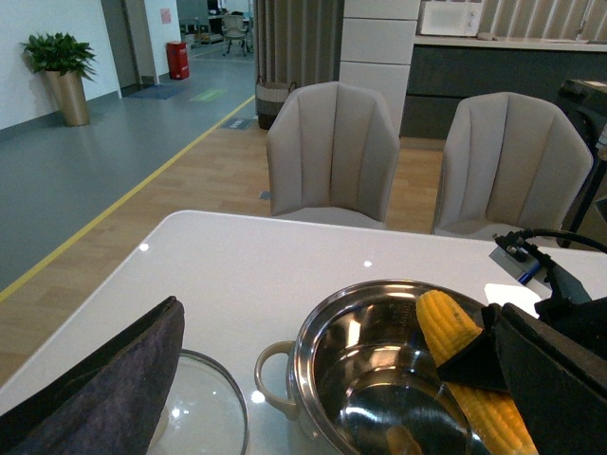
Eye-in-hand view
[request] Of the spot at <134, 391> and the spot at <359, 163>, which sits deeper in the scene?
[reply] The spot at <359, 163>
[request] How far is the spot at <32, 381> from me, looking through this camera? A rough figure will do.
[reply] 19 inches
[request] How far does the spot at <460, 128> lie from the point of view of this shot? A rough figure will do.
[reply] 50 inches
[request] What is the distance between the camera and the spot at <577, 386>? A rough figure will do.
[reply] 3 inches
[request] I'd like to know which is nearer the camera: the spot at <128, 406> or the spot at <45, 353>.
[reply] The spot at <128, 406>
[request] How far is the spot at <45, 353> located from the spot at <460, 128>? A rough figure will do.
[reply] 50 inches
